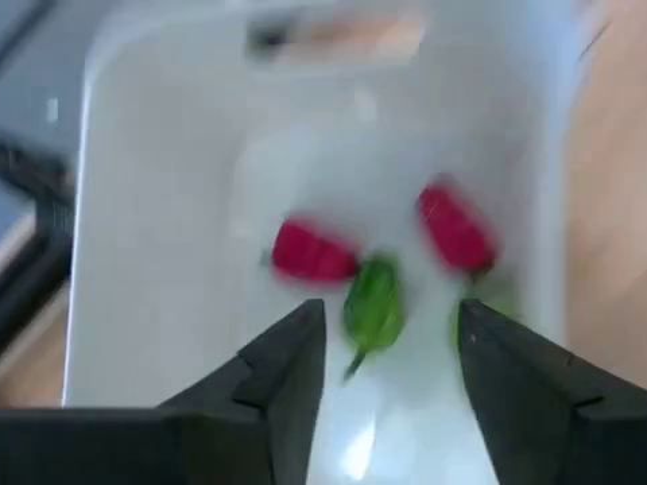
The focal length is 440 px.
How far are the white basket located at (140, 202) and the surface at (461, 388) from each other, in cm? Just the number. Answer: 13
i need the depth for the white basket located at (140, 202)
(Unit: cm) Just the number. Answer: 15
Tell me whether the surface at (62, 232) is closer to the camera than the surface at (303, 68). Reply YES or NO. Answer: NO.
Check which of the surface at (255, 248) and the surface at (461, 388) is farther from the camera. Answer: surface at (255, 248)
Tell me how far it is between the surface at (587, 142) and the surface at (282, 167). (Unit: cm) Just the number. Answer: 13
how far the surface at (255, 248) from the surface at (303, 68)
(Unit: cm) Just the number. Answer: 8
